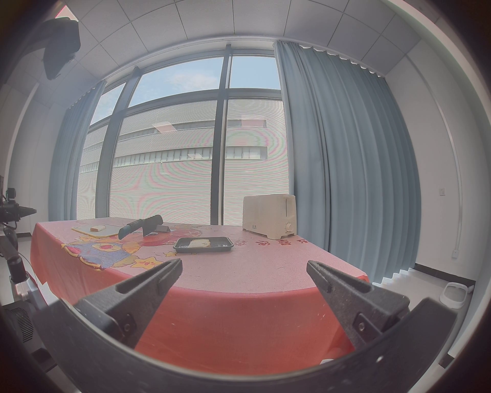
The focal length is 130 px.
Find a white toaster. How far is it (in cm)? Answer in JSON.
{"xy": [270, 216], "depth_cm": 47.3}
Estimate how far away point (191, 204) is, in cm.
112.6
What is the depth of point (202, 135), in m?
1.15
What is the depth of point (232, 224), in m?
1.08
